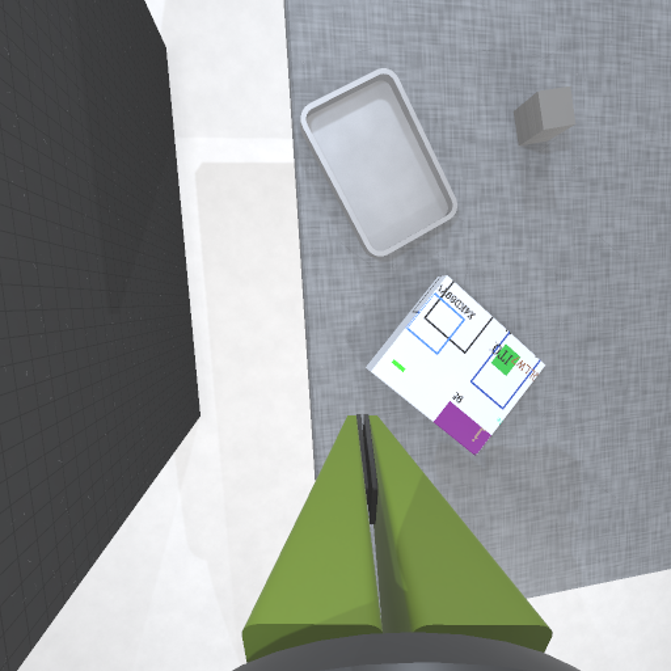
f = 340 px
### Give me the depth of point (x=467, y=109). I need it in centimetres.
The depth is 30 cm.

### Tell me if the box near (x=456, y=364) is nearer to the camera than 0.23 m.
Nope.

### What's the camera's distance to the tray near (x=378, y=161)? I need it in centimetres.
Roughly 29 cm from the viewpoint.

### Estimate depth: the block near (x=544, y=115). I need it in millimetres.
Its depth is about 283 mm.

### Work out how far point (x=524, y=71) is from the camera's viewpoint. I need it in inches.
12 in, roughly.

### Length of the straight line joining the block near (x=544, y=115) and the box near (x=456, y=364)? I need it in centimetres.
They're about 22 cm apart.

